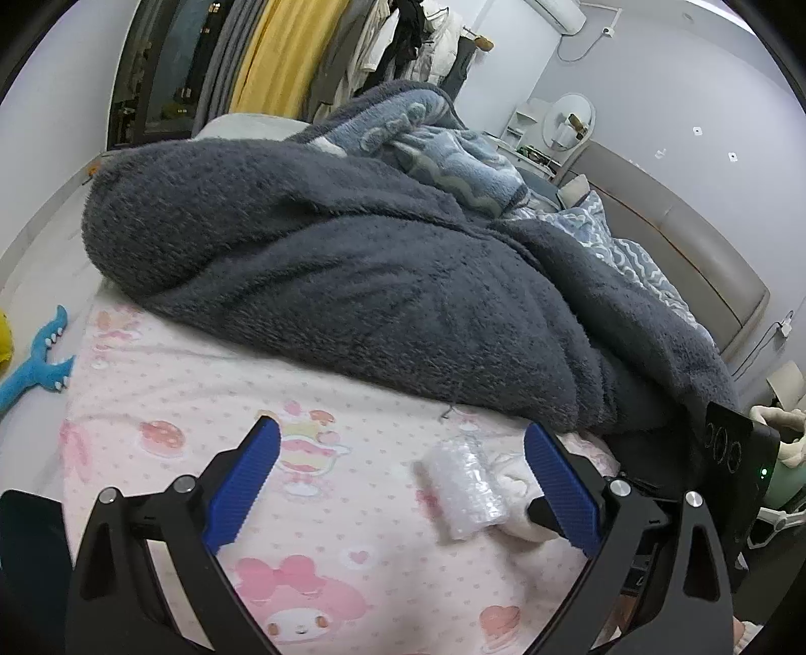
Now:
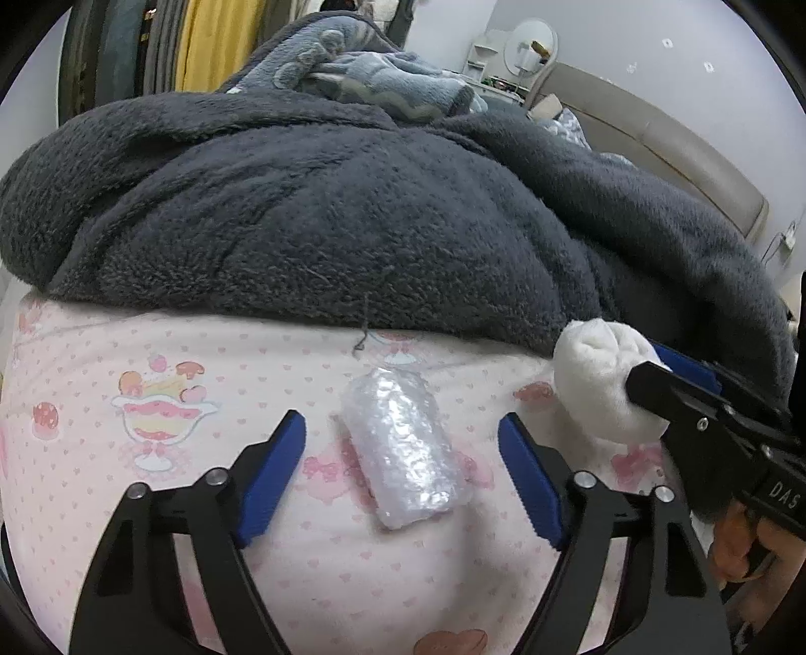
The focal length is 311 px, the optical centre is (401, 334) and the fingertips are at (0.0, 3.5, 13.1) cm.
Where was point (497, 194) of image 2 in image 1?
[548, 313]
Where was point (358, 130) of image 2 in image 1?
[452, 235]
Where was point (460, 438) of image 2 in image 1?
[504, 486]
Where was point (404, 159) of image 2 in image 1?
[490, 276]
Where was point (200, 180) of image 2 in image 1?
[347, 264]
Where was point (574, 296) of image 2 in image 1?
[587, 393]
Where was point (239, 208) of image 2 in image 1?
[382, 300]
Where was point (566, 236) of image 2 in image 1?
[588, 348]
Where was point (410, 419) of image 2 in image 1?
[477, 470]
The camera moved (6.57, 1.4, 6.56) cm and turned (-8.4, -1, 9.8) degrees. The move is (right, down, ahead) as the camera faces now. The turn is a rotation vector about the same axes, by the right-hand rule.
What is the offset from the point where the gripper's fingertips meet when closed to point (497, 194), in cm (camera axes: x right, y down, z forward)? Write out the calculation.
In image 1: (548, 313)
Lens distortion: too large to triangulate
Estimated depth ≈ 18.7 cm
Right of the camera ≈ 6.5 cm
Down from the camera ≈ -9.4 cm
Offset = (right, down, depth) − fingertips = (6.5, -9.4, 18.7) − (0.0, 3.5, 13.1) = (6.5, -12.9, 5.6) cm
Between the fingers? no
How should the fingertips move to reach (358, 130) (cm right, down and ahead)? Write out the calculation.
In image 1: (452, 235)
Lens distortion: too large to triangulate
Estimated depth ≈ 19.0 cm
Right of the camera ≈ -3.2 cm
Down from the camera ≈ -14.9 cm
Offset = (right, down, depth) − fingertips = (-3.2, -14.9, 19.0) − (0.0, 3.5, 13.1) = (-3.2, -18.4, 5.9) cm
Between the fingers? no
